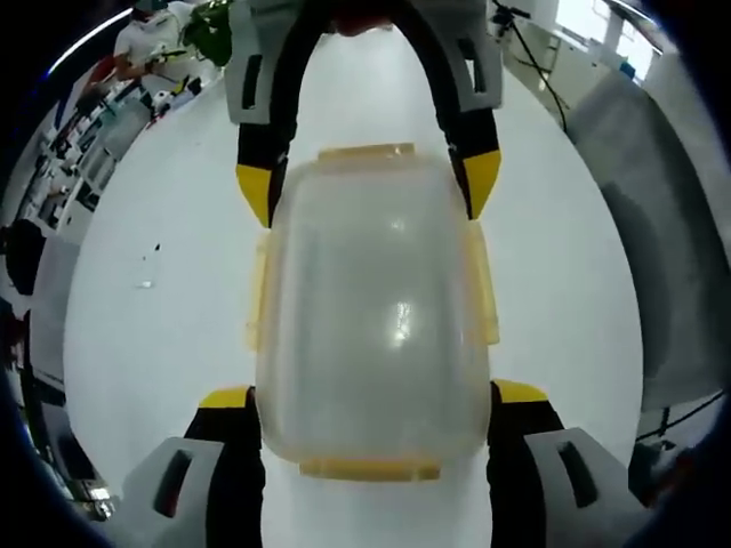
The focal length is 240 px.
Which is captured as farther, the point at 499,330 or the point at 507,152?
the point at 507,152

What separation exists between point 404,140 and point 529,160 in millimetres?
152

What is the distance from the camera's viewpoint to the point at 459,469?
12.7 centimetres

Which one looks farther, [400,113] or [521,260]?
[400,113]

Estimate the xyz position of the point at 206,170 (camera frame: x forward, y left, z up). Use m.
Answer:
(0.261, 0.235, 0.148)

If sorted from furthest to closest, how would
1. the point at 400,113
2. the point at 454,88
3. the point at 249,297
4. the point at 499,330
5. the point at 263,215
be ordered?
the point at 400,113 > the point at 249,297 > the point at 499,330 > the point at 263,215 > the point at 454,88

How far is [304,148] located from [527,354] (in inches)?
11.92

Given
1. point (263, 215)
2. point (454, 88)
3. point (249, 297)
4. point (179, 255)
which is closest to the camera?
point (454, 88)

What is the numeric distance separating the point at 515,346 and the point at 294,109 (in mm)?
211

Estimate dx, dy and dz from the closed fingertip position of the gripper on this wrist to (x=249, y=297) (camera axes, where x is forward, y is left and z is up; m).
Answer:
(0.064, 0.102, 0.031)

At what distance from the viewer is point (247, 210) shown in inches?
8.74

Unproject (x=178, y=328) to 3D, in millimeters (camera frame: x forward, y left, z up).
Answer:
(184, 197, -55)

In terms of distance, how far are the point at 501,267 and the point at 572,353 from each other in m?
0.10

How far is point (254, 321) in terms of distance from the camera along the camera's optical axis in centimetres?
18.1

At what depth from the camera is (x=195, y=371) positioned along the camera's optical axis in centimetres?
16.9

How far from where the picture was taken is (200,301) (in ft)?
0.63

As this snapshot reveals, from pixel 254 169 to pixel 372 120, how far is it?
21.3 cm

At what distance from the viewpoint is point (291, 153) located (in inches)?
9.67

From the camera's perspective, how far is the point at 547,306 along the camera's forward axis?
0.16m

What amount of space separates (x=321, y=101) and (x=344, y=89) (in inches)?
1.77

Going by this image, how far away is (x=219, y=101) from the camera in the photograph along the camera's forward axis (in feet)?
1.19

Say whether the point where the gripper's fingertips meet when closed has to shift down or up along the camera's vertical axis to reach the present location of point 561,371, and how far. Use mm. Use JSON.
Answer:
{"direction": "down", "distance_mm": 30}

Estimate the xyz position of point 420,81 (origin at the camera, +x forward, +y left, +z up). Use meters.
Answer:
(0.292, -0.079, 0.311)

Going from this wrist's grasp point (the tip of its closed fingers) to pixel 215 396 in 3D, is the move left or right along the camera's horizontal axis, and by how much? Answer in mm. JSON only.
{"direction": "left", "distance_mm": 65}

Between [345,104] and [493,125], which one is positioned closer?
[493,125]

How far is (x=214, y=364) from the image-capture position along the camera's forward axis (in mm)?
170

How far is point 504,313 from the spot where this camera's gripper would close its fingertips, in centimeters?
11.5
